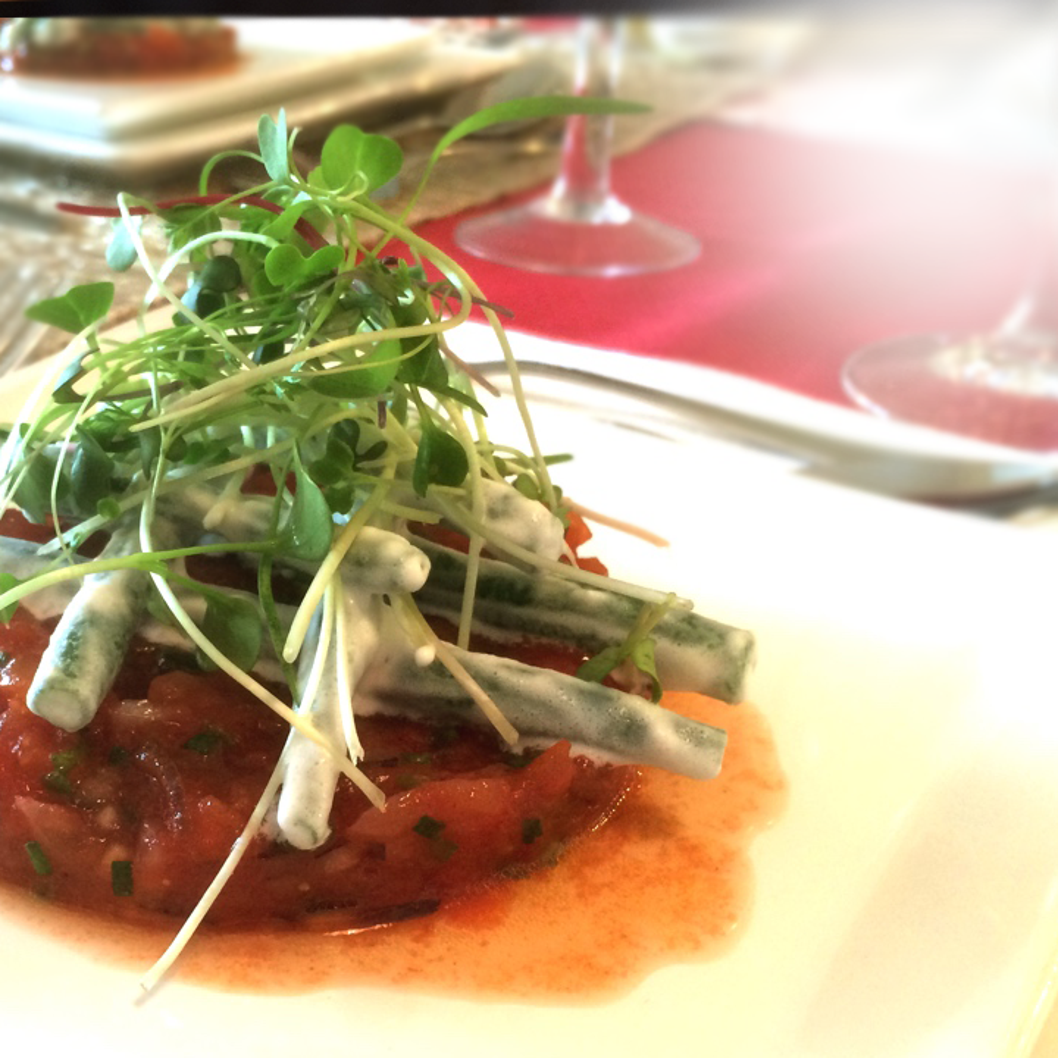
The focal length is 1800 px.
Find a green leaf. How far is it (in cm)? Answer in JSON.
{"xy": [534, 113], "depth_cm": 35.8}
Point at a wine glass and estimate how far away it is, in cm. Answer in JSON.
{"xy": [582, 194], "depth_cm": 55.2}
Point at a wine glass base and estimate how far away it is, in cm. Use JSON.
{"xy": [576, 243], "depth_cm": 53.0}
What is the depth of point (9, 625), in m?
0.341
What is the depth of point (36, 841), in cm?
32.5
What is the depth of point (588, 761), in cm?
34.4
